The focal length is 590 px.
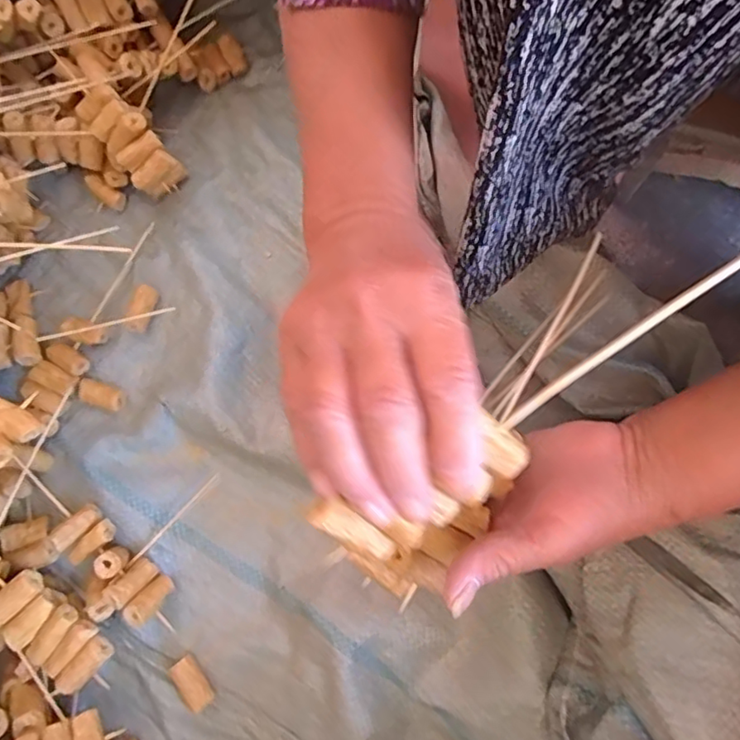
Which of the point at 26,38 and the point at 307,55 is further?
the point at 26,38

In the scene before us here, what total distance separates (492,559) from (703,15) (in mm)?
229

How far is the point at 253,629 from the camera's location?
1.491 ft

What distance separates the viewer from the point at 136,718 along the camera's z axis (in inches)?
17.40

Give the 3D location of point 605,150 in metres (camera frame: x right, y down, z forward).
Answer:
(0.121, -0.113, 0.303)

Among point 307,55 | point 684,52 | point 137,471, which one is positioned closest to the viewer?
point 684,52

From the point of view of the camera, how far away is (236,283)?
1.702 ft

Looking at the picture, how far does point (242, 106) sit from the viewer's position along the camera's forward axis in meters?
0.578

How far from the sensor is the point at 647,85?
240mm

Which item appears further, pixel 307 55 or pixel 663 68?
pixel 307 55

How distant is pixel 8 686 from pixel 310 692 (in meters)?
0.216

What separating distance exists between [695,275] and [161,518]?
19.94 inches

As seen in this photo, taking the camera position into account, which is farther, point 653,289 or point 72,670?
point 653,289

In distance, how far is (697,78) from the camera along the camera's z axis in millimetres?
231

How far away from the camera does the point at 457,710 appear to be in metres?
0.409

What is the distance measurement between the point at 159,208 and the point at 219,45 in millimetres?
172

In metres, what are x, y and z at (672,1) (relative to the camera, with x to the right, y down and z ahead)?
(0.100, -0.122, 0.195)

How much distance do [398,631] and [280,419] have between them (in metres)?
0.180

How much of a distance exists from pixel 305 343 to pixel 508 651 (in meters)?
0.295

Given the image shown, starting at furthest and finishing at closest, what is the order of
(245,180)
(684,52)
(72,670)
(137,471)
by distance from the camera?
(245,180) → (137,471) → (72,670) → (684,52)

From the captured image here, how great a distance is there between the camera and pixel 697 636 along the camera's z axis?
1.061 feet

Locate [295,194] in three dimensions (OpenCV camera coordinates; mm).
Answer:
(-70, -166, 556)

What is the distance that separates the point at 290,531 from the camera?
47.2 centimetres
